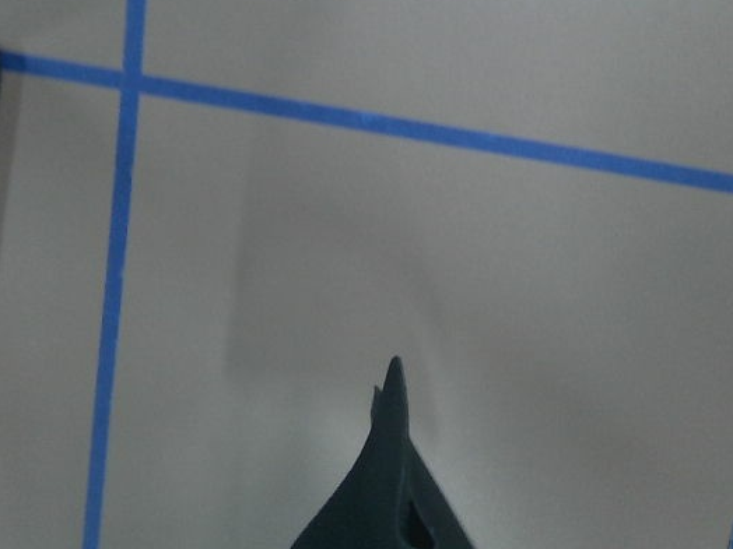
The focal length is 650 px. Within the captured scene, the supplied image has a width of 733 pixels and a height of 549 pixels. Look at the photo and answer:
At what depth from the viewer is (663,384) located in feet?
1.25

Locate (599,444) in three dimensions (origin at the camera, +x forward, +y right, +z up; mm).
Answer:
(391, 139, -102)

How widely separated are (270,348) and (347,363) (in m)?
0.04

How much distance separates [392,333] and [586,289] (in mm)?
112

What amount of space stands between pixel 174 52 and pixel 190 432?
0.22 m

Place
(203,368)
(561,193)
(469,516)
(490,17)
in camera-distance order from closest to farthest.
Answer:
1. (490,17)
2. (561,193)
3. (203,368)
4. (469,516)

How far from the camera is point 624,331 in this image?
373 millimetres

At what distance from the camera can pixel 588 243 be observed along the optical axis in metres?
0.36

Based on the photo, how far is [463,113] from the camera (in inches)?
13.43

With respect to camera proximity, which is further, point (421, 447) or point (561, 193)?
point (421, 447)

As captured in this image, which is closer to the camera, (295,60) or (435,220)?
(295,60)

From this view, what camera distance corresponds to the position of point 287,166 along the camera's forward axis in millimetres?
344

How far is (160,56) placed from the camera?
327mm

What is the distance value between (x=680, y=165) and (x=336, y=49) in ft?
0.64

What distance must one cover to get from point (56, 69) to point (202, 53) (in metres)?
0.08

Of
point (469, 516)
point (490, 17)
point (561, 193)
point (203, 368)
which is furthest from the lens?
point (469, 516)

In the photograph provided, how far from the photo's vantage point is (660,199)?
1.162 ft

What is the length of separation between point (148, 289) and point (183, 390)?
0.209 ft

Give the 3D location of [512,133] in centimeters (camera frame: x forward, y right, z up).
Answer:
(34.4, 7.8, 7.6)

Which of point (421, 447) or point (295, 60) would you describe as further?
point (421, 447)

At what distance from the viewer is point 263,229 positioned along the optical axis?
1.159 feet

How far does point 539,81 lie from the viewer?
1.109 feet

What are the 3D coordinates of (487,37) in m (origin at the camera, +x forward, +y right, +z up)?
(0.332, 0.063, 0.123)
